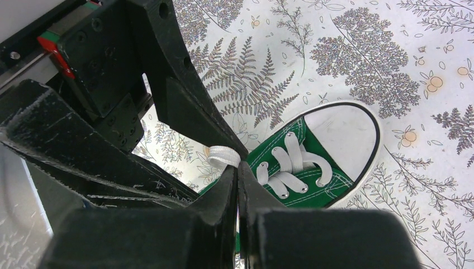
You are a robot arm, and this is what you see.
left or right of the jaws: the shoe at x=311, y=162 right
After a 7 cm push forward along its pointing axis, is the end effector still shy of the shoe at x=311, y=162? no
